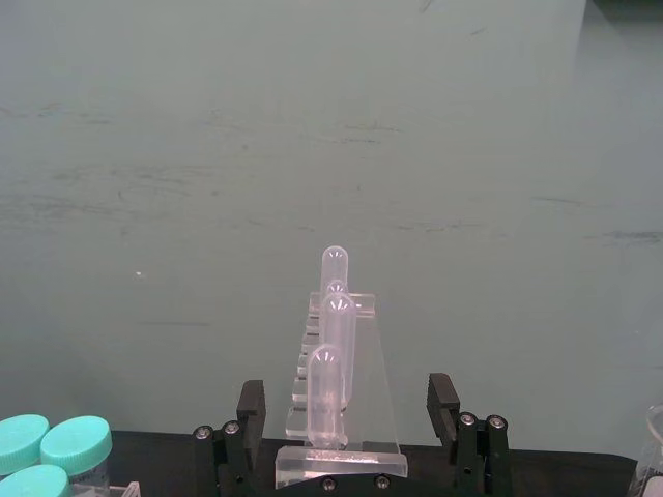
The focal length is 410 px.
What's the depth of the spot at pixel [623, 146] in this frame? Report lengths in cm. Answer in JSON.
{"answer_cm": 57.1}
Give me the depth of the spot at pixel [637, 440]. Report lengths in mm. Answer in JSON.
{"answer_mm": 731}
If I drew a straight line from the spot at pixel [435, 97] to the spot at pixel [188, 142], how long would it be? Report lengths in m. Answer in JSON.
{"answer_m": 0.349}
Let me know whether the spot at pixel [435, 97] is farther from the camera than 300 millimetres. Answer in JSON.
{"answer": true}
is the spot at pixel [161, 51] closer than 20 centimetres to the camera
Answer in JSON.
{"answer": false}
